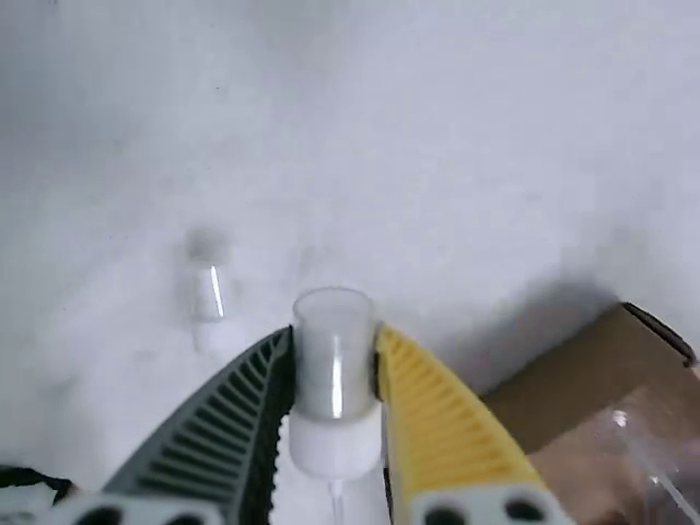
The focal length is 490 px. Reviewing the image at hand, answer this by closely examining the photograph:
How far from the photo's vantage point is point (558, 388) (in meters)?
0.241

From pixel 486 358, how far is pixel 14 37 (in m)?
0.236

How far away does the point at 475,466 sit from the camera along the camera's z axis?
0.086m

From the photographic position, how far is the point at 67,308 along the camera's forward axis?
0.214m

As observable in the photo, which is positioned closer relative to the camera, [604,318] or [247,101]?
[247,101]

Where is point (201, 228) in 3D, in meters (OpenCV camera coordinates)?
(-0.062, -0.015, 0.207)

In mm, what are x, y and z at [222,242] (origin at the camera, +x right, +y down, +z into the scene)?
(-54, -9, 210)

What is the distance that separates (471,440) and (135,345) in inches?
6.97

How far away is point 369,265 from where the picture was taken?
0.220 m

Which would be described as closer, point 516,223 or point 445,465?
point 445,465

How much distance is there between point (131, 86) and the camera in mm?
185

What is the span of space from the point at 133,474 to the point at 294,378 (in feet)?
0.164

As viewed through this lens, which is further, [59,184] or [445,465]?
[59,184]

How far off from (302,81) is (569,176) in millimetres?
119

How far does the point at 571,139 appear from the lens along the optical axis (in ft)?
0.679

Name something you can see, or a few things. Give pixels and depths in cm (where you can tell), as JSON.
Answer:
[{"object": "small clear cap", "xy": [205, 290]}, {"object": "box", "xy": [613, 376], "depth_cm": 22.8}]

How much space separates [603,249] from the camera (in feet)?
0.744

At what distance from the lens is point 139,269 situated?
21.1 cm
